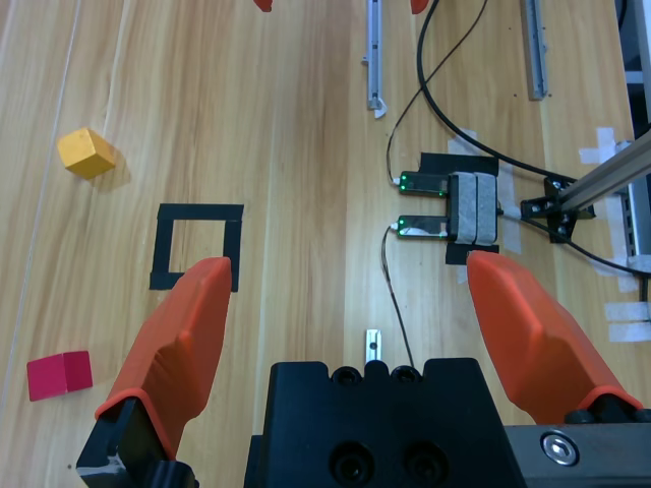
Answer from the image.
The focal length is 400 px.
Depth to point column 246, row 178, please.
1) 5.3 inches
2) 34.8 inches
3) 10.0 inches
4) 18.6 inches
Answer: 4
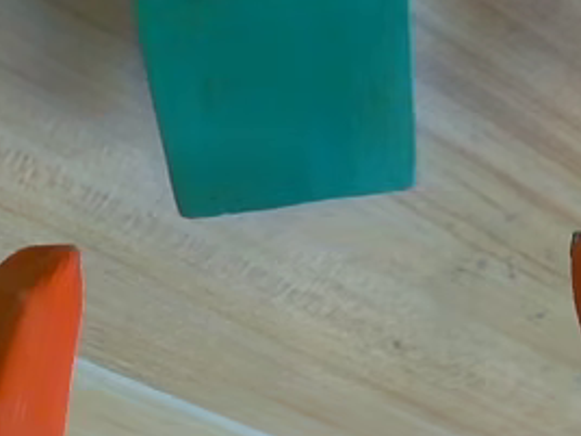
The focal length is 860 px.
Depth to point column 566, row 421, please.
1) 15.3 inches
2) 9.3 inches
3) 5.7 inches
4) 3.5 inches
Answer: 2
